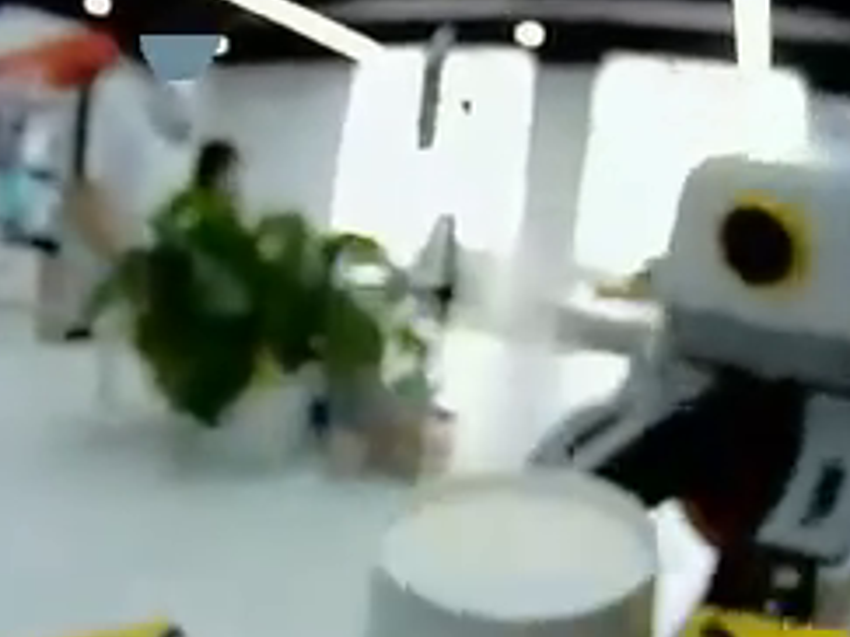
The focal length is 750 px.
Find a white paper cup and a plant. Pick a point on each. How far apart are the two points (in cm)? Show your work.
White paper cup: pixel (508, 610), depth ≈ 10.8 cm
Plant: pixel (246, 302), depth ≈ 73.3 cm
Gap in the image plane ≈ 20.0 cm
Depth gap = 73.3 − 10.8 = 62.5 cm
Straight-line distance = √(gap in the image plane² + depth gap²) = √(20.0² + 62.5²) = 65.6 cm
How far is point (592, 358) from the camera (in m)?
1.886
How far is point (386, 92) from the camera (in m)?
5.517
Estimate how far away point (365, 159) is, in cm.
560.3
